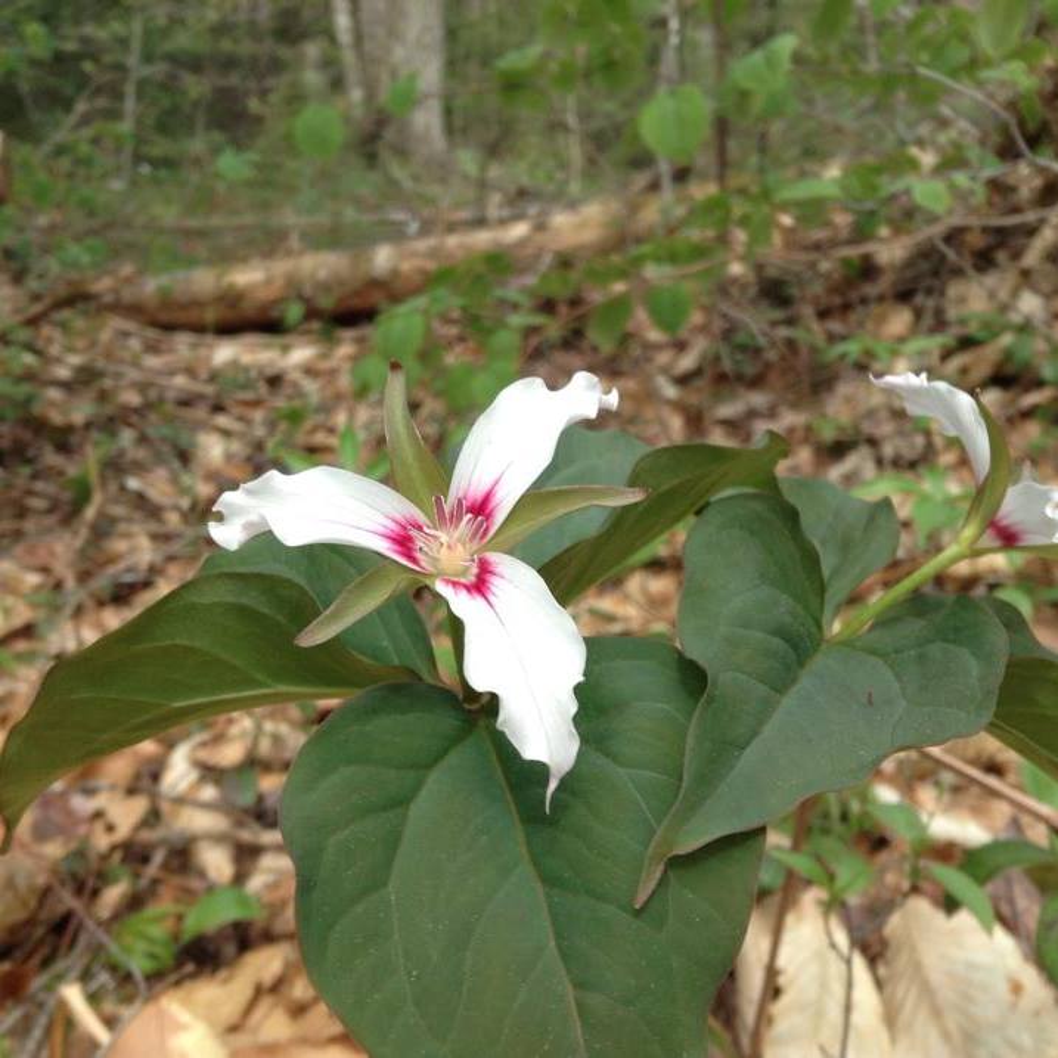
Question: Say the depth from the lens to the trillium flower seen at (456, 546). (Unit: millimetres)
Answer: Somewhere near 230 mm.

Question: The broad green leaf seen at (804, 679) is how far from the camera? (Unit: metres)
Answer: About 0.219 m from the camera.

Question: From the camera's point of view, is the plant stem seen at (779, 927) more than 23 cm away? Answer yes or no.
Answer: Yes

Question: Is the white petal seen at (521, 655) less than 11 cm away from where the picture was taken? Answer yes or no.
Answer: No

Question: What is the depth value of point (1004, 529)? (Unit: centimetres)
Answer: Looks like 24.0 cm.

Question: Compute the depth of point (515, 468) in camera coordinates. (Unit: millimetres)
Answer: Roughly 227 mm from the viewpoint.

